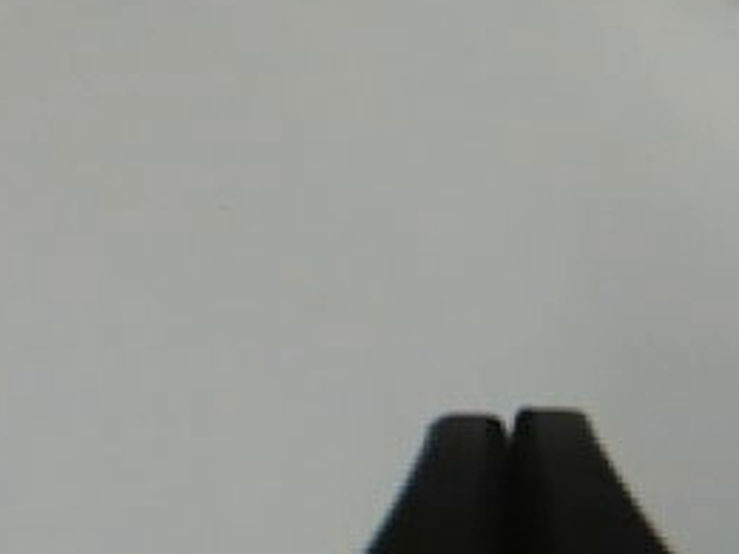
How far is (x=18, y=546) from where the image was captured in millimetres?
421

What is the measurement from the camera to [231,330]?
17.86 inches

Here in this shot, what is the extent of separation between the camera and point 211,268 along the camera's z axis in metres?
0.47

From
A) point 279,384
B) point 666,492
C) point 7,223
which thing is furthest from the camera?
point 7,223

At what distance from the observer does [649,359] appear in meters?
0.42

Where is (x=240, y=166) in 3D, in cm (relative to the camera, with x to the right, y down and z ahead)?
(-4.5, -3.9, 49.6)

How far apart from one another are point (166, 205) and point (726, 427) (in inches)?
8.10

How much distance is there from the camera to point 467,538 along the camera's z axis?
9.5 cm

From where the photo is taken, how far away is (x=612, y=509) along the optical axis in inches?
3.90

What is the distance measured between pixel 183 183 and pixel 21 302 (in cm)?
6.6

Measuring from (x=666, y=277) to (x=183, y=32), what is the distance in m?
0.22

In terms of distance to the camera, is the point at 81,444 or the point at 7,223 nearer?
the point at 81,444

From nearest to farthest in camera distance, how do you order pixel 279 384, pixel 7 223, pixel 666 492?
pixel 666 492 → pixel 279 384 → pixel 7 223

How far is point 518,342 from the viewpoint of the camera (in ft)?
1.42

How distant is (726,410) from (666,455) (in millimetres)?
23

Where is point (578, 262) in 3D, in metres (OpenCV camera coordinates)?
(0.067, -0.004, 0.446)

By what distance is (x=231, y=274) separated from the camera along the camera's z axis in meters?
0.47

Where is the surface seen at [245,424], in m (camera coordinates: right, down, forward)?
(-0.036, 0.044, 0.431)

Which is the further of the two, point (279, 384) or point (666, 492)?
point (279, 384)

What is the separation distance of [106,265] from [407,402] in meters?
0.12

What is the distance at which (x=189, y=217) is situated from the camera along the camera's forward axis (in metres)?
0.49

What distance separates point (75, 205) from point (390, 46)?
127 mm

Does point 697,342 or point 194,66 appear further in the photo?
point 194,66
